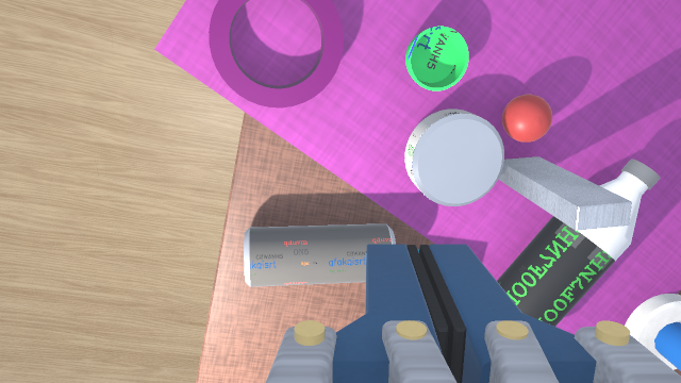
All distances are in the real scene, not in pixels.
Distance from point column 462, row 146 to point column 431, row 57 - 0.08 metres
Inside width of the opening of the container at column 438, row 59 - 0.05 metres
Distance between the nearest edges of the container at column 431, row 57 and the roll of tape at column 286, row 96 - 0.06 metres
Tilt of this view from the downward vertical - 19 deg
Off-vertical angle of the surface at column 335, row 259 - 75 deg
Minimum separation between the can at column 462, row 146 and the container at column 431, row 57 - 0.02 metres
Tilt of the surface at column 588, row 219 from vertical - 90 deg
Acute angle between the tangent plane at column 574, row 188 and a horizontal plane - 90 deg
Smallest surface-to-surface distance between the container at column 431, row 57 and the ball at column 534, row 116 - 0.05 metres
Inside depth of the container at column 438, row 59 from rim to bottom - 0.02 metres
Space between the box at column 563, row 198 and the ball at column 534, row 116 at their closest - 0.02 metres
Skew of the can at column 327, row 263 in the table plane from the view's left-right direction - 1 deg
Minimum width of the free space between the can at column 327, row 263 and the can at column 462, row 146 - 0.04 metres
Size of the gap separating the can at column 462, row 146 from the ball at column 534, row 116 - 0.01 metres
